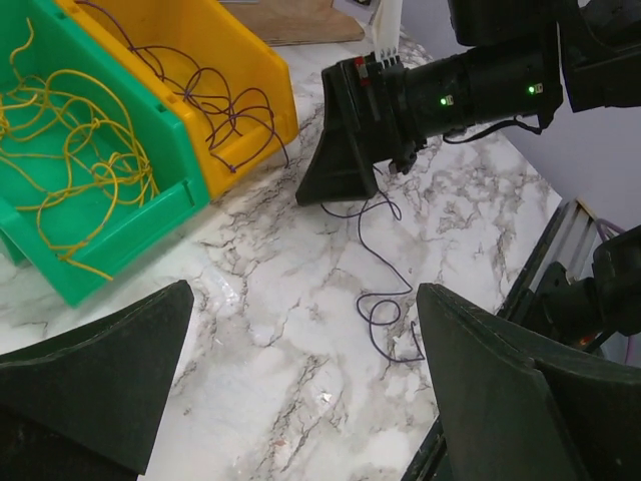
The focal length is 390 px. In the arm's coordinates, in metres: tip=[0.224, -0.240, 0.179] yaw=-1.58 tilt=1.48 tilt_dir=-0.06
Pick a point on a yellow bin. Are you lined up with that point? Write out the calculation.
Yellow bin: pixel (196, 27)
Where the gripper would land if lowered vertically: (209, 391)
Error right in the picture ≈ -0.075 m
Error up in the picture ≈ 0.289 m
Picture right, in the arm's axes = (cos(yaw), sin(yaw)) = (cos(-1.58), sin(-1.58)) = (-0.009, -1.000)
Picture up, in the arm's axes = (-sin(yaw), cos(yaw)) = (1.000, -0.009)
Move = error right × picture right + error up × picture up = -0.075 × (-0.009, -1.000) + 0.289 × (1.000, -0.009) = (0.290, 0.072) m
New position = tip + move = (0.224, -0.240) + (0.290, 0.072) = (0.514, -0.168) m
Distance to move = √(0.290² + 0.072²) = 0.299 m
Lined up (within 0.02 m)? 0.299 ≥ 0.02, so no
